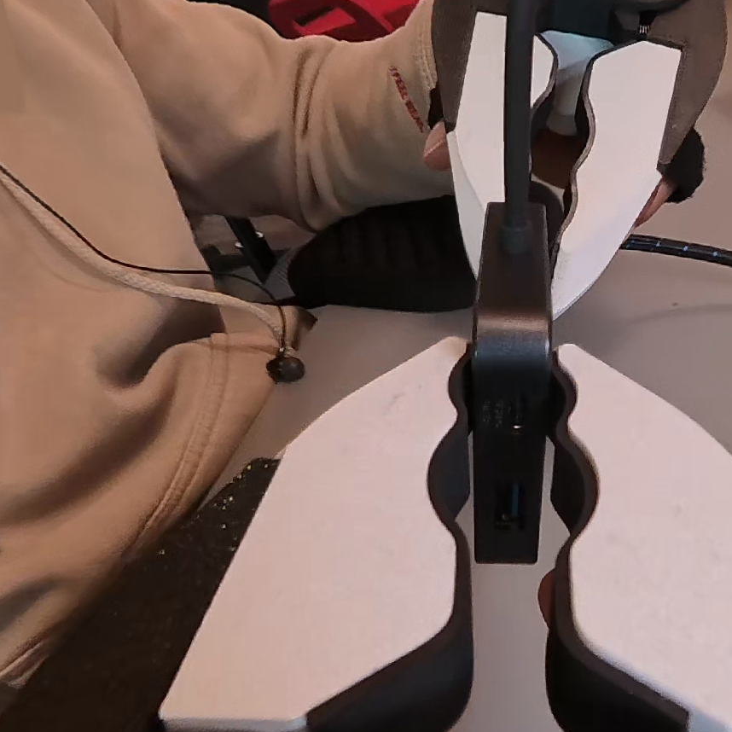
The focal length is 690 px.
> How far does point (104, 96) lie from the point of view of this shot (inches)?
About 15.7 inches from the camera.
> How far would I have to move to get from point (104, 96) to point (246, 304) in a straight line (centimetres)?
12.3 centimetres
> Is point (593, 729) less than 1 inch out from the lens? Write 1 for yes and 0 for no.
0
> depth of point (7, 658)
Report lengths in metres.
I'd say 0.293 metres.
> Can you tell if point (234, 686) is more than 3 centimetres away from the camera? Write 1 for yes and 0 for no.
1
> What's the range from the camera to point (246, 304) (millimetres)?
The camera is 425 millimetres from point (246, 304).
